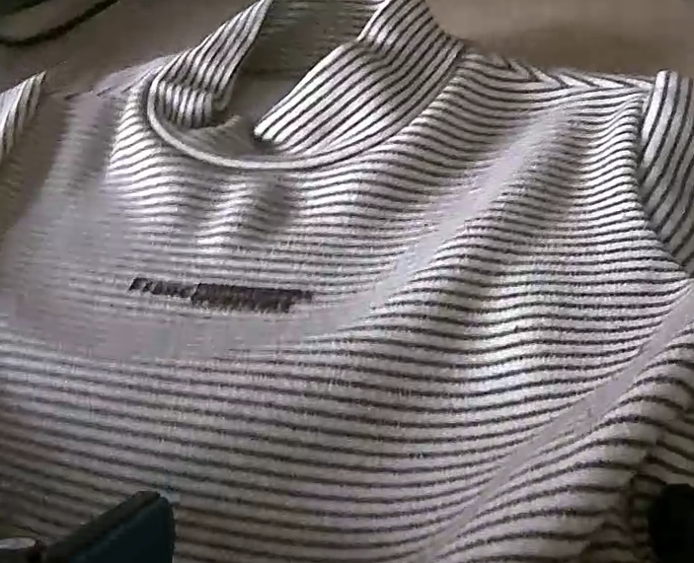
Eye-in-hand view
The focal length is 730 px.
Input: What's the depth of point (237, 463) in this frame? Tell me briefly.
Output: Point (237, 463) has a depth from the camera of 16.0 cm.
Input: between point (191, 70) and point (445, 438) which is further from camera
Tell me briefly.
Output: Comparing point (191, 70) with point (445, 438), the object at greater depth is point (191, 70).
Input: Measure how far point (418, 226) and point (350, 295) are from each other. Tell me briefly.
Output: Point (418, 226) and point (350, 295) sit about 3.1 cm from each other.
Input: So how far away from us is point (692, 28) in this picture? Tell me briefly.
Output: From the lens, point (692, 28) is about 28.6 cm away.
